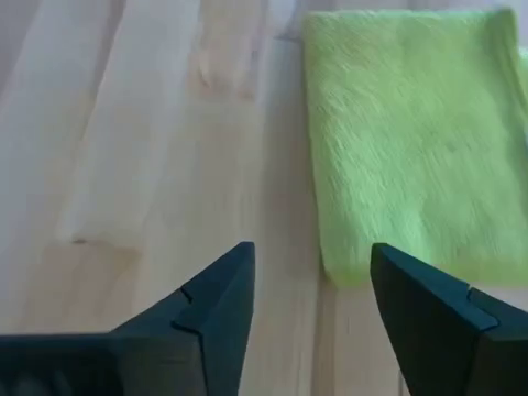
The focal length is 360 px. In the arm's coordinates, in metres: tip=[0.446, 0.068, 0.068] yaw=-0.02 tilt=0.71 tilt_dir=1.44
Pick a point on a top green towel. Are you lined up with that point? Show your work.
Top green towel: at (436, 187)
Going straight down, the gripper lands at: (294, 284)
Offset right in the image ≈ 0.076 m
Offset up in the image ≈ 0.053 m
Image right, in the arm's axes = (cos(yaw), sin(yaw)) = (cos(-0.02), sin(-0.02)) = (1.000, -0.020)
Image up, in the arm's axes = (-sin(yaw), cos(yaw)) = (0.020, 1.000)
Move = offset right * image right + offset up * image up = 0.076 * (1.000, -0.020) + 0.053 * (0.020, 1.000) = (0.077, 0.051) m
Target = tip + move = (0.446, 0.068) + (0.077, 0.051) = (0.523, 0.119) m
Length of the move = sqrt(0.077^2 + 0.051^2) = 0.092 m
Lined up (within 0.02 m)? 0.092 >= 0.02, so no
